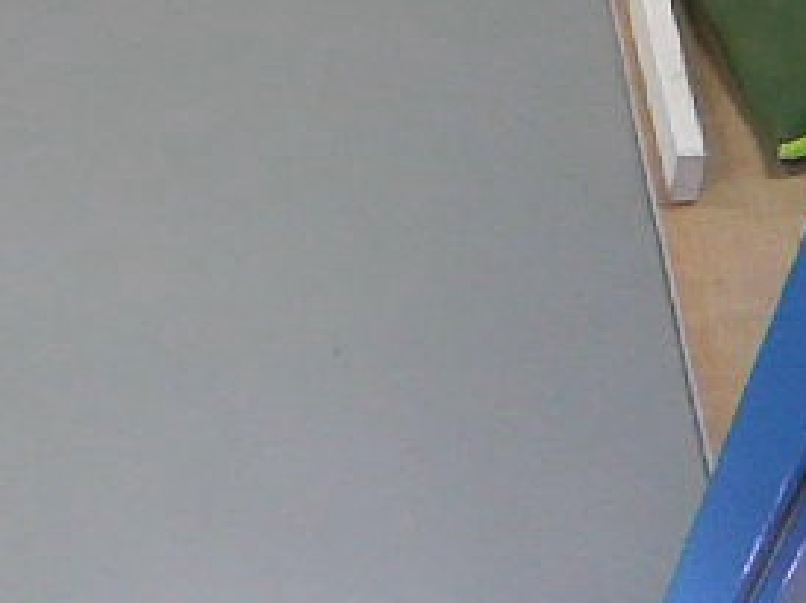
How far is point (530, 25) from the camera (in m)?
1.874
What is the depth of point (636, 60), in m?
1.790
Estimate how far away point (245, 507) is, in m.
1.448
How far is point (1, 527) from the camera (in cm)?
144.2
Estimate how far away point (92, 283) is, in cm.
162.4
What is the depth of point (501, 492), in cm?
145.3
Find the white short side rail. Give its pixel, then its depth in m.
(651, 4), 1.794 m
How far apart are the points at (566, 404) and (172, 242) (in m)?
0.484
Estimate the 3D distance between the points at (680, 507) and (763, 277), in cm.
30.3
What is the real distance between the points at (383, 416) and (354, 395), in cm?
4.2
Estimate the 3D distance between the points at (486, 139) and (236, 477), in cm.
54.1
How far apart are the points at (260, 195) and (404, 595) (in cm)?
53.5
